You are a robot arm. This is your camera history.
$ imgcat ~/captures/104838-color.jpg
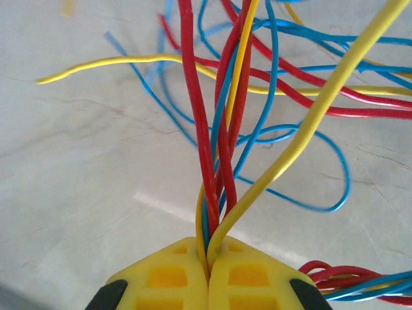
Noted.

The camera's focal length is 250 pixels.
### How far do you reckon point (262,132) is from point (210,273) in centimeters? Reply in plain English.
It's about 8.6 centimetres.

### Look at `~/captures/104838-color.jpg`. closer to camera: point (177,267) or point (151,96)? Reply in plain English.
Closer: point (177,267)

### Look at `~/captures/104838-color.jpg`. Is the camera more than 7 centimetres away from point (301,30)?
yes

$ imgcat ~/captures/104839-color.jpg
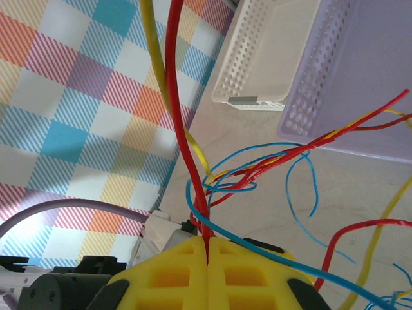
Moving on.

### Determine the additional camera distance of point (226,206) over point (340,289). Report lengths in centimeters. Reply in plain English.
Estimated 21.0 centimetres.

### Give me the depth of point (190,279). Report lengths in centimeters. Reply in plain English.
Around 6.5 centimetres.

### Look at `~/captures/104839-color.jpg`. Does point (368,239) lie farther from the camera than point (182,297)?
yes

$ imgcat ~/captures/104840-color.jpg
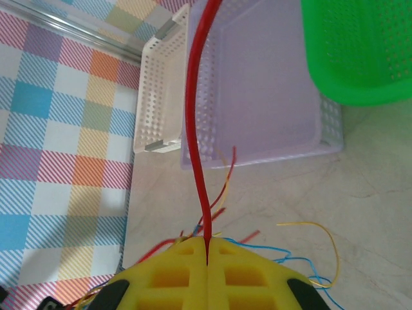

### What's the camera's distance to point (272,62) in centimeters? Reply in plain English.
Estimated at 42.6 centimetres.

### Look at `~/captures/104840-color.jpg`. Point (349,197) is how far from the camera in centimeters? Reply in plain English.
That's 30.2 centimetres.

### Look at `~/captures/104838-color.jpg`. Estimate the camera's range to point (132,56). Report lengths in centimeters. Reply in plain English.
It's about 14.5 centimetres away.

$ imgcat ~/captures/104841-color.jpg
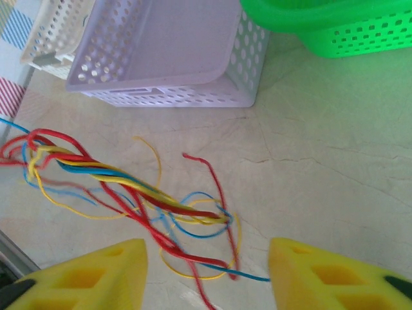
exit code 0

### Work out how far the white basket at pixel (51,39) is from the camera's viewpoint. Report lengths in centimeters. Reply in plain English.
Its depth is about 50.2 centimetres.

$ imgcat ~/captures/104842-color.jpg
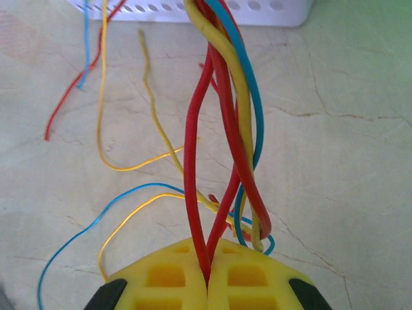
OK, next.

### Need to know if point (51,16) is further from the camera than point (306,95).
yes

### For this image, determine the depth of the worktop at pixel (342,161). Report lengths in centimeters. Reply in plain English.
Roughly 13.7 centimetres from the viewpoint.

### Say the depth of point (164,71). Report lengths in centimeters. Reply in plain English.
Approximately 21.3 centimetres.

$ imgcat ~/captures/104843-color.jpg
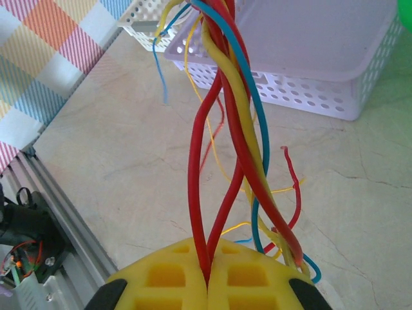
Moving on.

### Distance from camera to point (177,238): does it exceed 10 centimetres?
yes

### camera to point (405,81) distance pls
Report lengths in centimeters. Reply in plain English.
Its depth is about 25.4 centimetres.

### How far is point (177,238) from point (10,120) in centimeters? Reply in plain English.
Roughly 57.6 centimetres in a straight line.

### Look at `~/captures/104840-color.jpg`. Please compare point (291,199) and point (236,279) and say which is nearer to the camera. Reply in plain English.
Point (236,279) is in front.

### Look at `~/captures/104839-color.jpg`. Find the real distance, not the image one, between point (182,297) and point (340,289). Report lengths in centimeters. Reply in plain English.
It's about 36.5 centimetres.

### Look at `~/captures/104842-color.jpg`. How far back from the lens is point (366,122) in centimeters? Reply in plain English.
Approximately 13.6 centimetres.

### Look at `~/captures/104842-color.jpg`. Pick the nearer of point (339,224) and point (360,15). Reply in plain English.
Point (339,224) is the nearer one.

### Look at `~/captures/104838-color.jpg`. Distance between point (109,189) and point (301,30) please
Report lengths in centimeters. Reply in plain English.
It comes to 14.1 centimetres.

